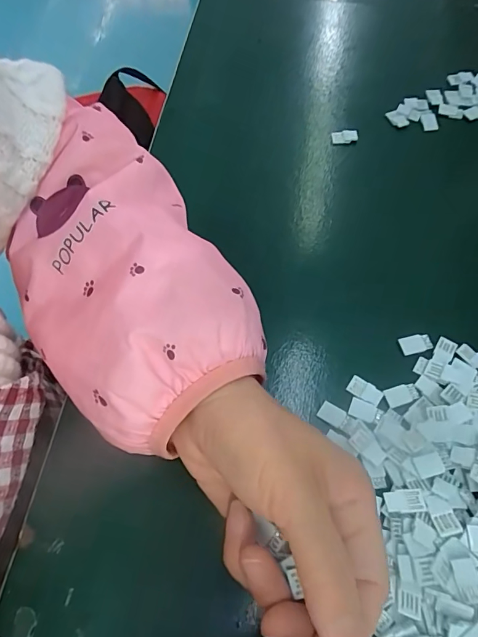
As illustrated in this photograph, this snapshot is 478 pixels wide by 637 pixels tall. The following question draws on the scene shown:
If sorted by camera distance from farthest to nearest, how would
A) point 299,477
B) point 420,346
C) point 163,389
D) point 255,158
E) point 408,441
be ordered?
point 255,158
point 420,346
point 408,441
point 163,389
point 299,477

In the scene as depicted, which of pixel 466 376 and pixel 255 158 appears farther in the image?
pixel 255 158

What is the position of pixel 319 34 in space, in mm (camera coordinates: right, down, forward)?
(82, -289, 422)

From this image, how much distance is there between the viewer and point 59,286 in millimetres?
229

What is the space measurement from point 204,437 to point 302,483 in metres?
0.048

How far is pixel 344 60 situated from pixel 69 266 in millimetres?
345

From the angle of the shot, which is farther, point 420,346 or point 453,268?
point 453,268

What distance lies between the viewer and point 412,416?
0.818 feet

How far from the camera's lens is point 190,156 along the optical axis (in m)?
0.375

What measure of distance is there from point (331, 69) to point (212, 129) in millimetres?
140

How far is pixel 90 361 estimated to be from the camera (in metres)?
0.195

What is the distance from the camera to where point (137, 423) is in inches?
7.55

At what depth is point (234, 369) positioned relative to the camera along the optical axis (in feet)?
0.640

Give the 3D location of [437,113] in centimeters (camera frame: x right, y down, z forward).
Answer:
(17.6, -18.2, 36.8)

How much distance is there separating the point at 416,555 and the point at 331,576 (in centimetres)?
7.9

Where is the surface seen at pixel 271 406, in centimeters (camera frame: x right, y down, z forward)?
(1.5, 4.0, 19.1)

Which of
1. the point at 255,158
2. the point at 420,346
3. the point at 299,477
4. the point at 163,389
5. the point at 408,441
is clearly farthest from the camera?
the point at 255,158

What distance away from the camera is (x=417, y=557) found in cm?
20.4

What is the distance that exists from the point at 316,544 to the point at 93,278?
0.162 m

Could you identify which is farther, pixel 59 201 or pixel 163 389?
pixel 59 201

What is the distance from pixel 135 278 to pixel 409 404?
0.178 metres

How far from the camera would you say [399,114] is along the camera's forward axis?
363mm

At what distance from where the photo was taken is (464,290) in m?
0.477
